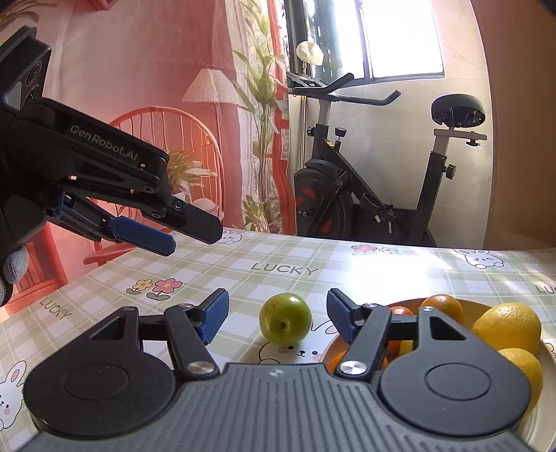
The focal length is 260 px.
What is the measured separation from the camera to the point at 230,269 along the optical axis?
1.134 feet

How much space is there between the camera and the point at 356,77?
1289 mm

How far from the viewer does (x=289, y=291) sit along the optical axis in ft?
0.932

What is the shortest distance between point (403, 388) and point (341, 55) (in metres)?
1.758

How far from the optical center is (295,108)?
129.7 centimetres

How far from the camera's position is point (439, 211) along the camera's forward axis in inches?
40.21

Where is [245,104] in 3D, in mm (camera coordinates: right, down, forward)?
(-103, -431, 819)

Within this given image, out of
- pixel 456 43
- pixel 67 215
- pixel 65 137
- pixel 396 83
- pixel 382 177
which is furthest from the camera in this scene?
pixel 382 177

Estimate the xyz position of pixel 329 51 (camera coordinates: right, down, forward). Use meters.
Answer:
(0.354, -1.151, 1.377)

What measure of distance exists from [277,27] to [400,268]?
3.749 ft

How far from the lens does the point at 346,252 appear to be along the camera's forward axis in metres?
0.379

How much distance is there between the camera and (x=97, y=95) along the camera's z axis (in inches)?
17.88

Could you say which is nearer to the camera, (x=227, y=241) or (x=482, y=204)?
(x=227, y=241)

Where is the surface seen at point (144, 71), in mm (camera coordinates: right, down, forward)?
(-344, -418, 530)

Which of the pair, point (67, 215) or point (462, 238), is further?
point (462, 238)

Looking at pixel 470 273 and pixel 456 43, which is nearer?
pixel 470 273

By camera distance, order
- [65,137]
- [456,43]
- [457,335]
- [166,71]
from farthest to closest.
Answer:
1. [456,43]
2. [166,71]
3. [65,137]
4. [457,335]

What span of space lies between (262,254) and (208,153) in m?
0.459

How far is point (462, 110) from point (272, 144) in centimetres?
74.4

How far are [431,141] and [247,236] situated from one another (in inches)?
39.00

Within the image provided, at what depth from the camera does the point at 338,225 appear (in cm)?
116.6

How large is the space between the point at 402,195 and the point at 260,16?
105.1 centimetres

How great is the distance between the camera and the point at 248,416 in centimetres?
4.0
